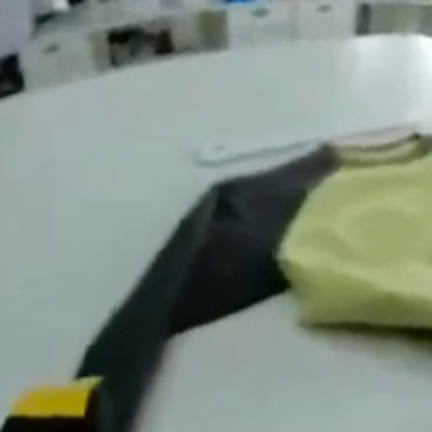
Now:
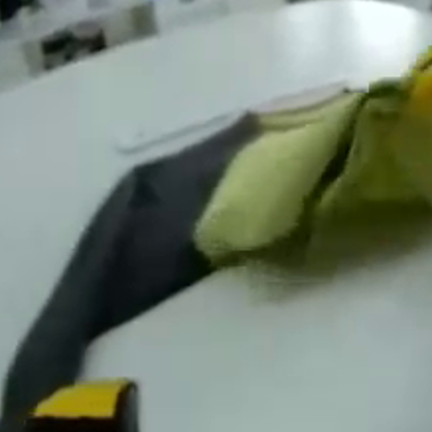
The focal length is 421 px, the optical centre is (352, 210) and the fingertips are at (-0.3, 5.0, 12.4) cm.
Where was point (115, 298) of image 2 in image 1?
[193, 306]
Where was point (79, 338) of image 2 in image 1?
[156, 339]
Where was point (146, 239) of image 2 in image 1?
[227, 253]
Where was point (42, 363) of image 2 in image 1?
[114, 361]
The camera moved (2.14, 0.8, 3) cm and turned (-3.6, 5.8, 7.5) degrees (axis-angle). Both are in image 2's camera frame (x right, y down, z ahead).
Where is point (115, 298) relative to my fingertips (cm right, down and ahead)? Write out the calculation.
Match in image 1: (193, 306)
Lens distortion: too large to triangulate
Depth by eye ~ 22.3 cm
Right of the camera ~ -14.5 cm
Down from the camera ~ 5.4 cm
Offset = (right, down, depth) - fingertips = (-14.5, 5.4, 22.3) - (-0.3, 5.0, 12.4) = (-14.2, 0.4, 9.9) cm
Between the fingers? no
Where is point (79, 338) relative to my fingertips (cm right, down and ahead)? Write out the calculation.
Match in image 1: (156, 339)
Lens distortion: too large to triangulate
Depth by eye ~ 19.2 cm
Right of the camera ~ -15.4 cm
Down from the camera ~ 7.2 cm
Offset = (right, down, depth) - fingertips = (-15.4, 7.2, 19.2) - (-0.3, 5.0, 12.4) = (-15.1, 2.2, 6.8) cm
Between the fingers? no
